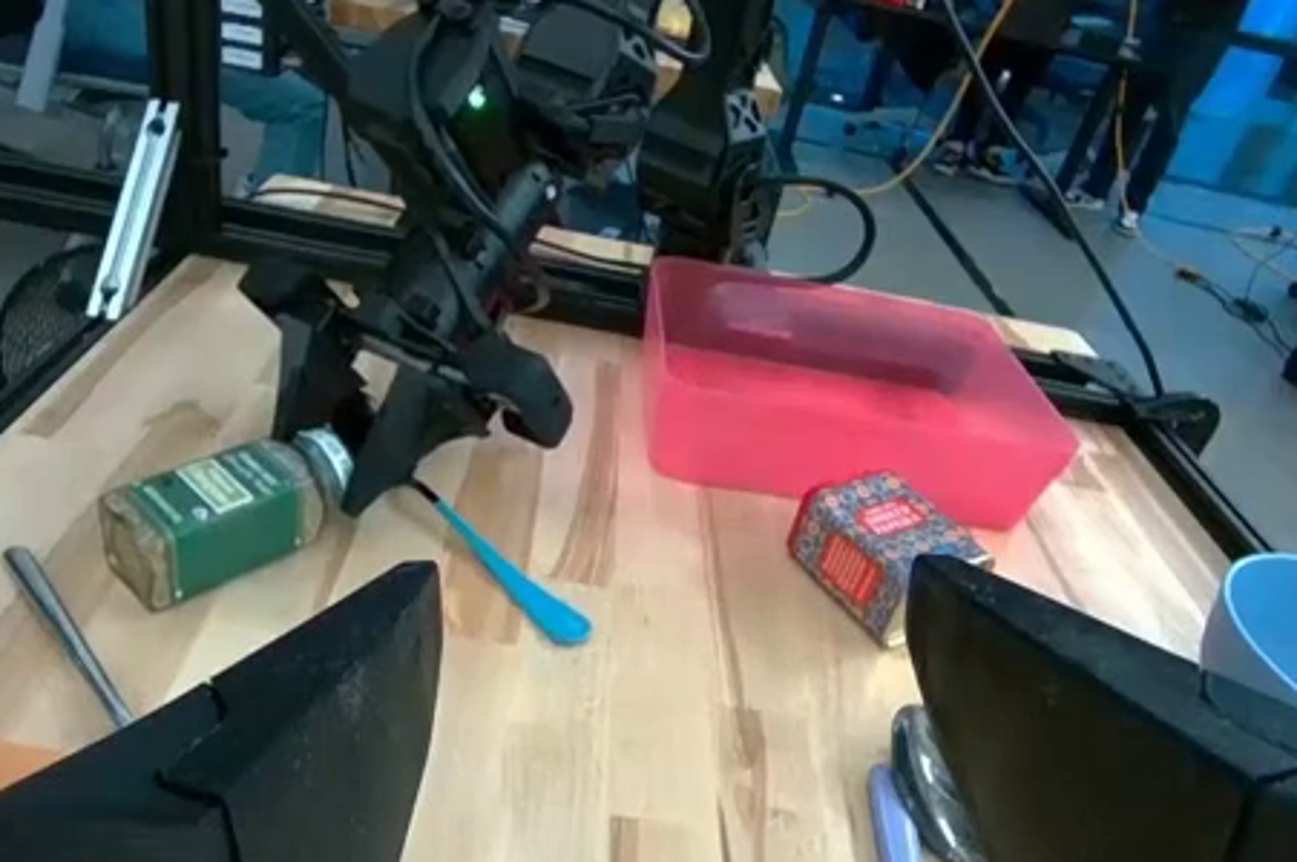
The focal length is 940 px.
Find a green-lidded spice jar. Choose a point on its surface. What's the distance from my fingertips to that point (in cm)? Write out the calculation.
Where the fingertips would meet: at (698, 610), depth ≈ 10.9 cm
Green-lidded spice jar: at (225, 512), depth ≈ 38.9 cm
Ahead = object depth - fingertip depth = 38.9 - 10.9 = 28.0 cm
Right of the fingertips ≈ -17.0 cm
Down from the fingertips ≈ 0.7 cm
Distance = √(ahead² + right² + down²) = √(28.0² + (-17.0)² + 0.7²) = 32.8 cm
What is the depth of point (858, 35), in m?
3.93
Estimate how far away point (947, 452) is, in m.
0.54
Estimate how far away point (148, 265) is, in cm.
63.7
